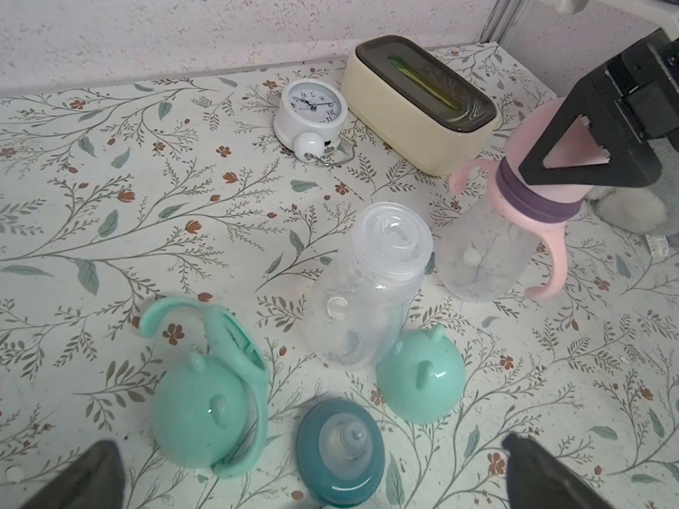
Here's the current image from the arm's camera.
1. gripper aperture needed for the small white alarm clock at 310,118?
approx. 73 mm
